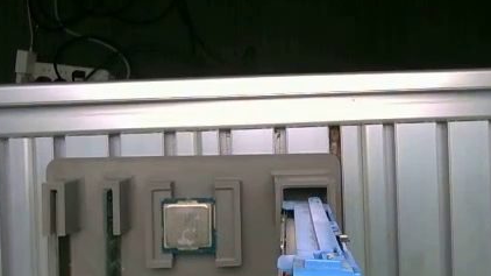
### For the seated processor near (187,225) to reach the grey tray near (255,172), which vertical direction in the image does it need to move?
up

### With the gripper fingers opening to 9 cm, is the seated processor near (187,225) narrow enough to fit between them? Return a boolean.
True

